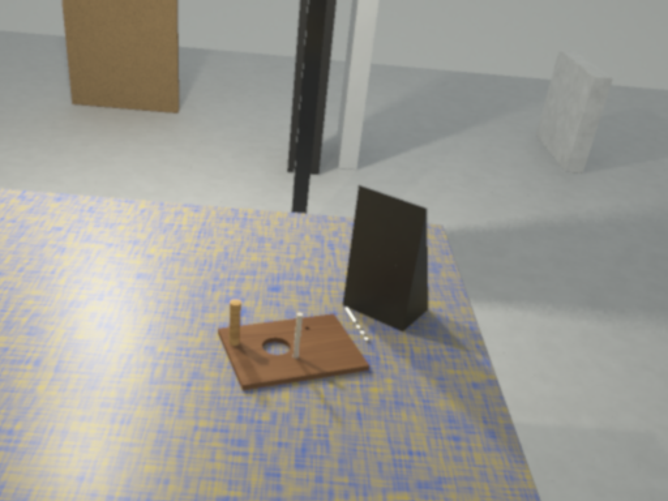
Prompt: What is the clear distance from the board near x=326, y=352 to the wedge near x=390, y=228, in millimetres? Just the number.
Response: 40

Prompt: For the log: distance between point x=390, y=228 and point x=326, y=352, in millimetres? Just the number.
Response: 195

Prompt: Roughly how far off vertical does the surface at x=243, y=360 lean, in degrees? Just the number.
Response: 90

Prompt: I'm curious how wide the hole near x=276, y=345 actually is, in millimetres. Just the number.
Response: 40

